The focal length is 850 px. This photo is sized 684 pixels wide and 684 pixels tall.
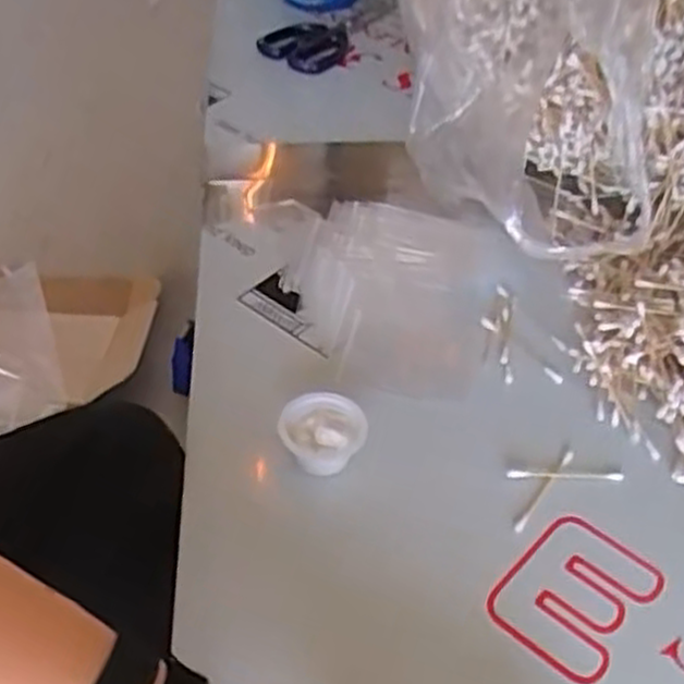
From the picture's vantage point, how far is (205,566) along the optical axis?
486 millimetres

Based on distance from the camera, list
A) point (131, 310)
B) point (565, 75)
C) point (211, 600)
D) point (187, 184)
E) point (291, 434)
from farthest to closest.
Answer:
1. point (187, 184)
2. point (131, 310)
3. point (565, 75)
4. point (291, 434)
5. point (211, 600)

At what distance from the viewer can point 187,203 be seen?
1460 millimetres

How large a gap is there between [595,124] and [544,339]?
17.0cm

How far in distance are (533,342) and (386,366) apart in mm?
109

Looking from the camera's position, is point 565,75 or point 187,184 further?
point 187,184

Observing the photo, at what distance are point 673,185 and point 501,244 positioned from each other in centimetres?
13.1

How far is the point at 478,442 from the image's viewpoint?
1.828 feet

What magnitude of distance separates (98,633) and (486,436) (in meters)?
0.311

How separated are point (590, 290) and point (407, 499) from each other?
23.1cm

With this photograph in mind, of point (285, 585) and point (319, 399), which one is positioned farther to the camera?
point (319, 399)

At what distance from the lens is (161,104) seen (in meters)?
1.856

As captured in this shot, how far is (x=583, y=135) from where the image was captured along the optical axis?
690mm

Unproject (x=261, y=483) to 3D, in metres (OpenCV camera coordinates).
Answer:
(-0.050, 0.088, 0.525)

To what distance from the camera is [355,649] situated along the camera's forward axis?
461mm

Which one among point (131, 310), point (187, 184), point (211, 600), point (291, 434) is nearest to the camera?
point (211, 600)

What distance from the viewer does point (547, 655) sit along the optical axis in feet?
1.513

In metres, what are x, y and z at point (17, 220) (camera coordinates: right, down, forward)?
(-0.616, -0.230, 1.588)

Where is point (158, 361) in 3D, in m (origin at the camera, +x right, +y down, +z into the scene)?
(-0.259, 0.027, 1.185)

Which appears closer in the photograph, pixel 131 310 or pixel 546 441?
pixel 546 441

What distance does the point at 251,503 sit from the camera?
51.6cm

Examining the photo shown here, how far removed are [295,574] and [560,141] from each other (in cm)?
41.9

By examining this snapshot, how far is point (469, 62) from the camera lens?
72.0 centimetres
